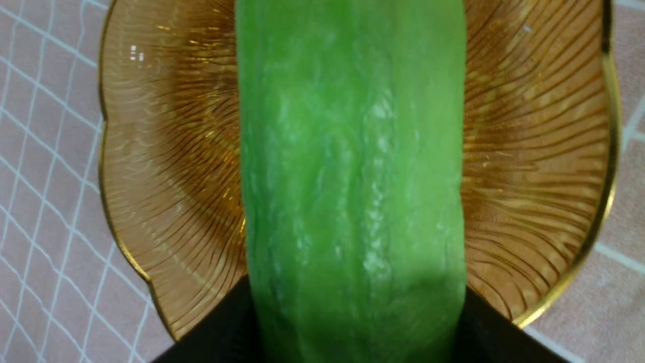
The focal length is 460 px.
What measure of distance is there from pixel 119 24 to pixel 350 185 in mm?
219

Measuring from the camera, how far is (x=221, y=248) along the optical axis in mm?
247

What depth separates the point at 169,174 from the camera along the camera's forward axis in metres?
0.257

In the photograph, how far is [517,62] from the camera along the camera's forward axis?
0.166m

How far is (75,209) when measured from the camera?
1.202 ft

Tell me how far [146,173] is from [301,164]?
19.9cm

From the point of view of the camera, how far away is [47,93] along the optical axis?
1.298 feet

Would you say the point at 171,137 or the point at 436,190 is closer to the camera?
the point at 436,190

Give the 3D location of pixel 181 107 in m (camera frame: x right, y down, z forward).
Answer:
(-0.087, -0.047, 0.264)

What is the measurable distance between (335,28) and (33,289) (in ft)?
1.459

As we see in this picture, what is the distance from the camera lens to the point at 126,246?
0.783ft

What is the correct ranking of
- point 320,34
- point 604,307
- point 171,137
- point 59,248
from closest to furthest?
1. point 320,34
2. point 604,307
3. point 171,137
4. point 59,248

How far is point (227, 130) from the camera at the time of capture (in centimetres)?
25.9

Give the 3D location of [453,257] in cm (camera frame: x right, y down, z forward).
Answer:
(2.3, 1.3, 8.7)

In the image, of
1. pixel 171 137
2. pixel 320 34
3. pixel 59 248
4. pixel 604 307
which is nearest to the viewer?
pixel 320 34

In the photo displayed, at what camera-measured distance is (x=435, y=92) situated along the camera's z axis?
7.9 cm

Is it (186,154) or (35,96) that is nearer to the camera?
(186,154)

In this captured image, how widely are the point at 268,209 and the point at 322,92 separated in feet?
0.075

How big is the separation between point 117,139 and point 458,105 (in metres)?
0.217

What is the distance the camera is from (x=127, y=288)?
32.2 centimetres

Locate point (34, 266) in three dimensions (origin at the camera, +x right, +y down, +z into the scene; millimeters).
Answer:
(-266, 69, 410)

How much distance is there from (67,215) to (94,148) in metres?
0.067

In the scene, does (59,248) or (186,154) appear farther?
(59,248)
